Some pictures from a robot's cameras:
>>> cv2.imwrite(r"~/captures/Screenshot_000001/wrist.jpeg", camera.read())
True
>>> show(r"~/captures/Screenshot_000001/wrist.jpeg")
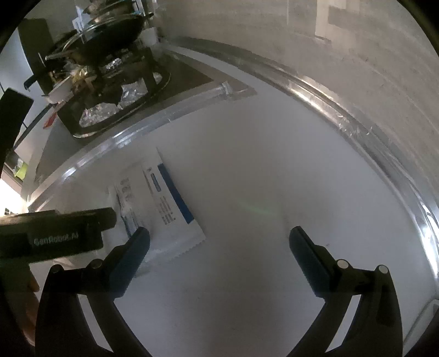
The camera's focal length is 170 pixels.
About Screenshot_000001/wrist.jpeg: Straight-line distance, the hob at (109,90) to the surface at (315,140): 31.3 cm.
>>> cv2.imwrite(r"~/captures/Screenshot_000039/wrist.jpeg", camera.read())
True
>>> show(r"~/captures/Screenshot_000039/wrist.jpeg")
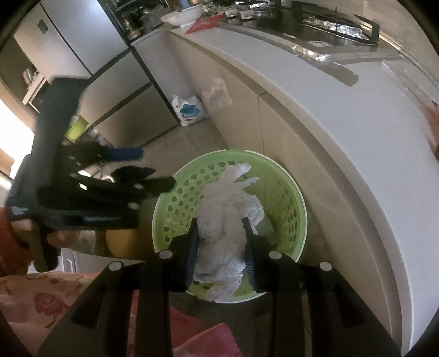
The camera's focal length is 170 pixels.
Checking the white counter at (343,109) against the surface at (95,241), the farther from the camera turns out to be the surface at (95,241).
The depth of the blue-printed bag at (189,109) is 124.5 cm.
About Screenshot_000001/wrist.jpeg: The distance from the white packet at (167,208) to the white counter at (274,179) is 9.3 cm.
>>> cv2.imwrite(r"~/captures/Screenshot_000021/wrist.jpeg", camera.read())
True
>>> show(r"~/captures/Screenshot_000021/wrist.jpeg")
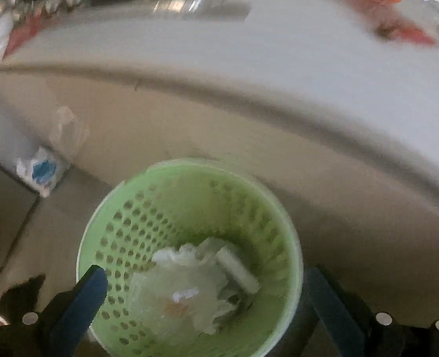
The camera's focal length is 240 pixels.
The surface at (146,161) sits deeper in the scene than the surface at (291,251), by 20.7 cm.
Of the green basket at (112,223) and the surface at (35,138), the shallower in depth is the green basket at (112,223).
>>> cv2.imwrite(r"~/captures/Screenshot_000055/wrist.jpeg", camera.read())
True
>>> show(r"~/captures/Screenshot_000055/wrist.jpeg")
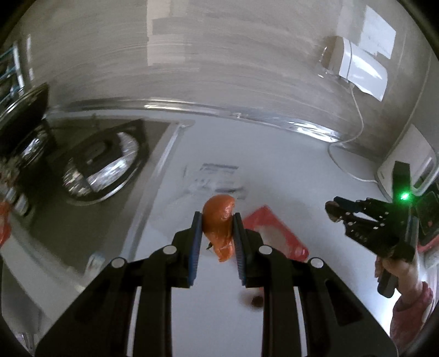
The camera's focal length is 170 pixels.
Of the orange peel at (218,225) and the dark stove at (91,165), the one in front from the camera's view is the orange peel.
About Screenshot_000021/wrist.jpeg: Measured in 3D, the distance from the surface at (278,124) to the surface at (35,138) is 138.5 cm.
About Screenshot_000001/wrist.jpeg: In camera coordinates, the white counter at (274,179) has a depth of 14.1 cm.
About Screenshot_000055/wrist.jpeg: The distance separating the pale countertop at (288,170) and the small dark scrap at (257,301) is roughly 26.8 cm.
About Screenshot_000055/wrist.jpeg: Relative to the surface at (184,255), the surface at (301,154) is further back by 31.6 cm.
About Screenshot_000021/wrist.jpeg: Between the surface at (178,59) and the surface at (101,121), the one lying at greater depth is the surface at (101,121).
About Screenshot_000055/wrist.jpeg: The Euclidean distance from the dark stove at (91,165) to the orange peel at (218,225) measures 27.8 cm.
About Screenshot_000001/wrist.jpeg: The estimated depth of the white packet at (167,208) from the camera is 13.1 cm.
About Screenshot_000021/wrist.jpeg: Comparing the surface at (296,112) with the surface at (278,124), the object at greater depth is the surface at (278,124).
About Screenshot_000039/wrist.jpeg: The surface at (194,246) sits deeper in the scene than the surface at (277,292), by 4.1 cm.
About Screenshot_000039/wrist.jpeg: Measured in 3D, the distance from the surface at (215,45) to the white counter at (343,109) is 24.9 cm.
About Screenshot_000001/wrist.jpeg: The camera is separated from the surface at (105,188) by 15.4 cm.
